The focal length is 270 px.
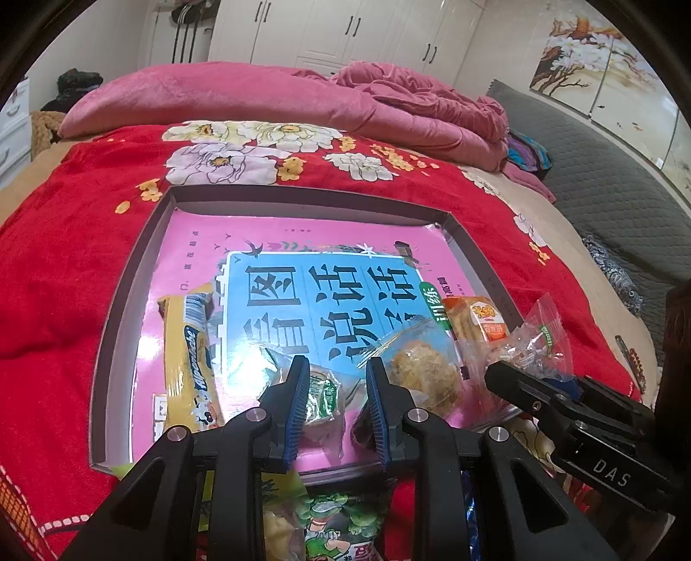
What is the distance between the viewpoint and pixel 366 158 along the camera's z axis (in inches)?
14.86

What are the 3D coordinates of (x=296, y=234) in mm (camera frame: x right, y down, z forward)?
(-40, -56, 232)

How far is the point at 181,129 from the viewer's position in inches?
12.72

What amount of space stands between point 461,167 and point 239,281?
777 mm

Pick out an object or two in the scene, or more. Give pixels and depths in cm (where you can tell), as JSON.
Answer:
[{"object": "yellow bar", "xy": [189, 358], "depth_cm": 11.4}, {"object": "green pea snack bag", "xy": [337, 527]}, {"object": "small green-labelled packet", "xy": [322, 392], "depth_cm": 12.5}, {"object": "clear-wrapped pastry", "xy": [423, 371]}, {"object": "orange cracker packet", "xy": [474, 320], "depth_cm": 18.7}, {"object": "pink quilt", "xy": [259, 95], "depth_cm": 40.6}]

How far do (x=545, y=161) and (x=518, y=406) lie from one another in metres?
1.647

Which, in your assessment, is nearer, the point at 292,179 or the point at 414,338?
the point at 414,338

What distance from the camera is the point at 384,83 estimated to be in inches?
23.69

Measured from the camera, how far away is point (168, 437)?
0.061 meters

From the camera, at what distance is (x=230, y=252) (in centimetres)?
19.8

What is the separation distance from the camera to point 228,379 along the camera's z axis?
0.138 m

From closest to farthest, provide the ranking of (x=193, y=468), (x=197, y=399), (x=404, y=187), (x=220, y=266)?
(x=193, y=468)
(x=197, y=399)
(x=220, y=266)
(x=404, y=187)

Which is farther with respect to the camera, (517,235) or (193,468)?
(517,235)

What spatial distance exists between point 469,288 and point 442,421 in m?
0.203

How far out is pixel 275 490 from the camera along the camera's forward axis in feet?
0.269

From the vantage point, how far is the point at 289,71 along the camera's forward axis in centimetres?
58.9

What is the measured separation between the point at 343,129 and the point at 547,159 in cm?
138.0

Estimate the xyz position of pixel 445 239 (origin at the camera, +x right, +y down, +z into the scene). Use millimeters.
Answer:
(119, -64, 283)
